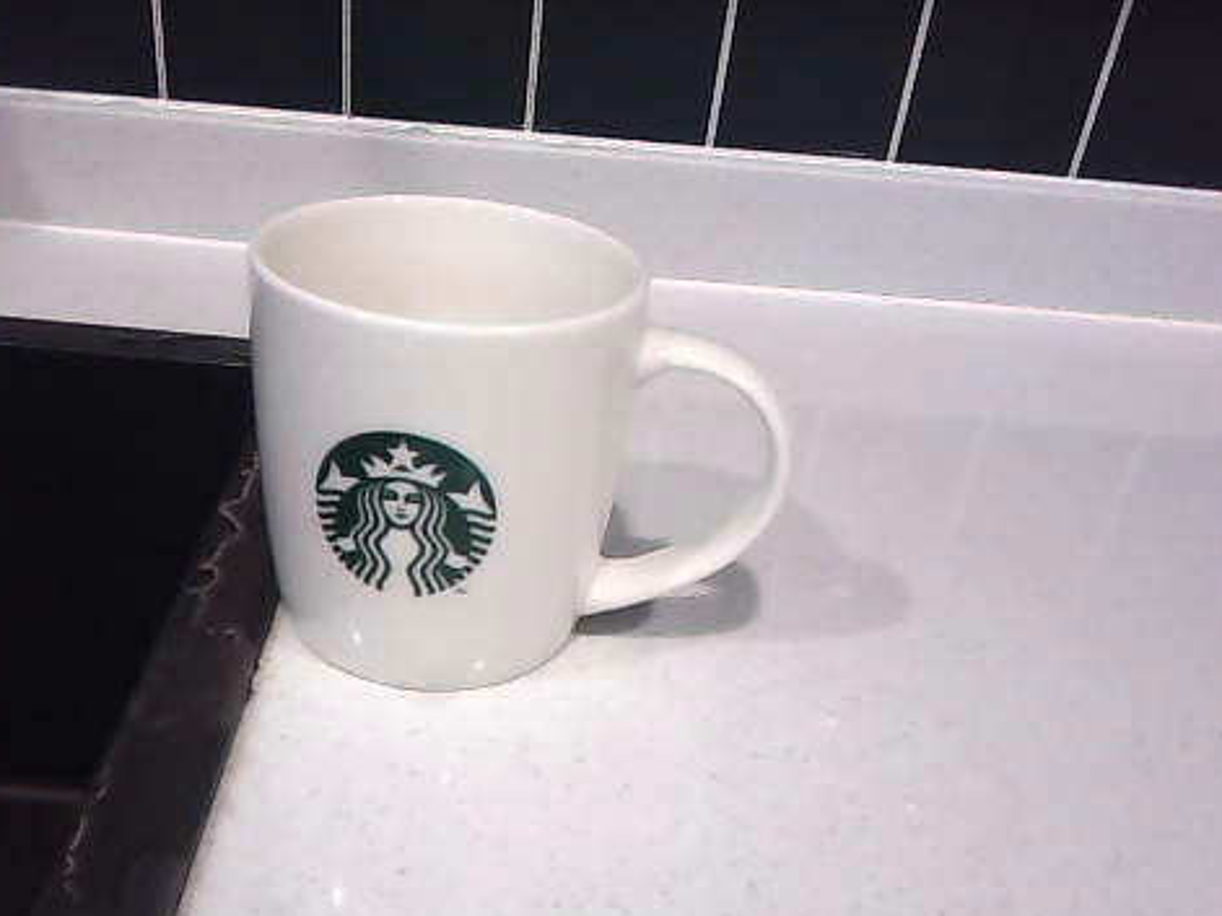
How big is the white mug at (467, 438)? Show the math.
True size ≈ 11.6 cm
Opposite edges: (259, 454), (782, 415)
Size in the image = √((782 - 259)² + (454 - 415)²) = 524 px
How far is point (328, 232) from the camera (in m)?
0.275
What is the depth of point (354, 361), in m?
0.231
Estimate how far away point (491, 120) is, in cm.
50.0
